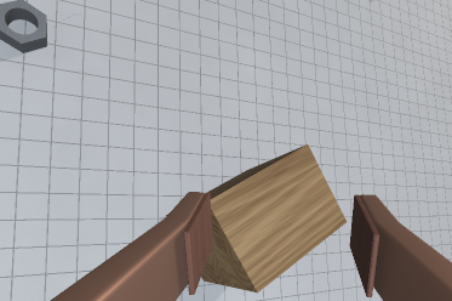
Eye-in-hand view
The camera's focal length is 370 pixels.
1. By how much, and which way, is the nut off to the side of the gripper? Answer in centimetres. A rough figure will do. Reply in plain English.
My estimate is 12 cm to the left.
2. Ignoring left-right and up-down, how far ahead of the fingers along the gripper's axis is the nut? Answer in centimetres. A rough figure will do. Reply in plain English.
7 cm in the pointing direction.
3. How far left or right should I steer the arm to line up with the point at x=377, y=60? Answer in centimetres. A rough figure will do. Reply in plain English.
My estimate is 8 cm to the right.
